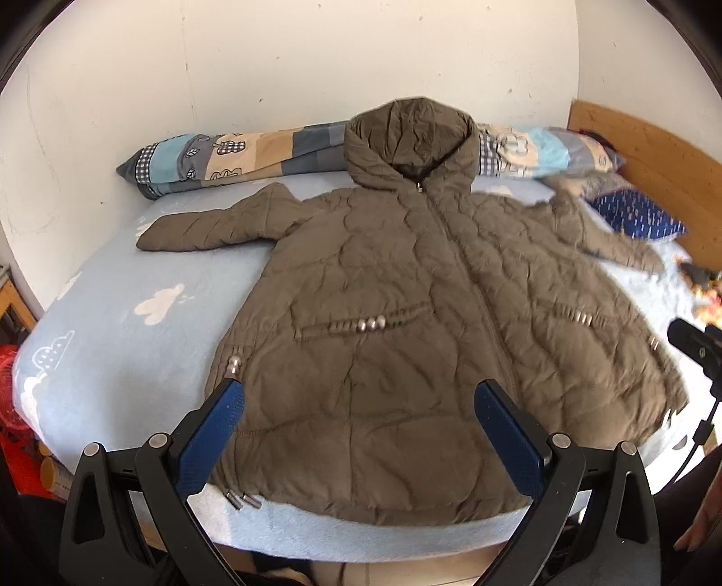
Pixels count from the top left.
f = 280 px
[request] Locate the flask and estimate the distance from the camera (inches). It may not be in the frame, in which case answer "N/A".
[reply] N/A
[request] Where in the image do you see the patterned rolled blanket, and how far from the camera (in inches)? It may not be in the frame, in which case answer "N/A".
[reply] (235, 157), 28.5 inches
